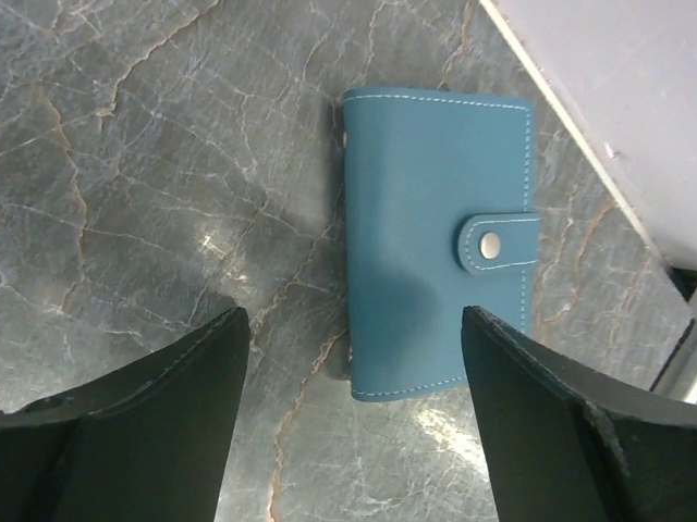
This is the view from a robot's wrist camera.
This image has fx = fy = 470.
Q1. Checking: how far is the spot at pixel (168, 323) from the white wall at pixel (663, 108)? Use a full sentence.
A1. The distance of the spot at pixel (168, 323) from the white wall at pixel (663, 108) is about 24.2 cm.

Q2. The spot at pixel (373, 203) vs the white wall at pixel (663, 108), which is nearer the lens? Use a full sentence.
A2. Between the spot at pixel (373, 203) and the white wall at pixel (663, 108), the one closer to the camera is the spot at pixel (373, 203).

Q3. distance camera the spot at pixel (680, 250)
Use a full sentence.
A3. In this image, the depth of the spot at pixel (680, 250) is roughly 30.4 cm.

